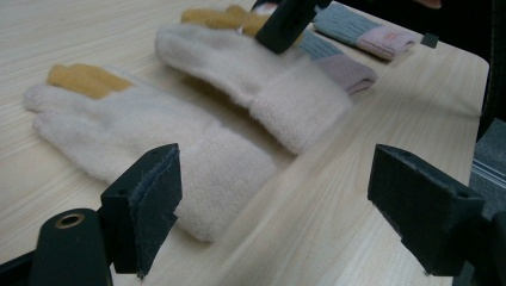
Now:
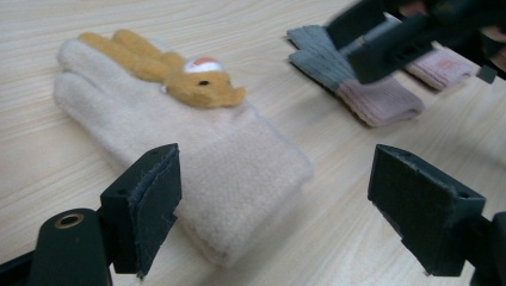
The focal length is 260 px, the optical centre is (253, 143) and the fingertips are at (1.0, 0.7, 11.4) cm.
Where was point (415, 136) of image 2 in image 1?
[374, 102]
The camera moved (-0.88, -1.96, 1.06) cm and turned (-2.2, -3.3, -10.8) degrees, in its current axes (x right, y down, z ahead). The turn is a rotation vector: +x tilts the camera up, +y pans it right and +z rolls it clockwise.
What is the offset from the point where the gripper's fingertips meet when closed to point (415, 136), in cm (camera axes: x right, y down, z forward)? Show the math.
In image 1: (374, 102)
Lens distortion: small
With the camera's turn undone = (374, 102) rotated by (2.2, 3.3, 10.8) degrees = (400, 116)
Parallax in y = 116 − 136 = -20 px
Pixels from centre = 116 − 143 = -27 px
Depth = (focal length × move down − pixels from centre × move ahead) / parallax = (260 × (-1.96) − (-27) × 1.06) / (-20) = (-509.6 − (-28.62)) / (-20) = -480.98 / (-20) = 24.0 cm
Right of the camera ≈ 15.1 cm
Down from the camera ≈ -0.6 cm
From the fingertips = (right, down, depth) − fingertips = (15.1, -0.6, 24.0) − (1.0, 0.7, 11.4) = (14.1, -1.3, 12.6) cm
Would the fingertips close on that exact spot? no
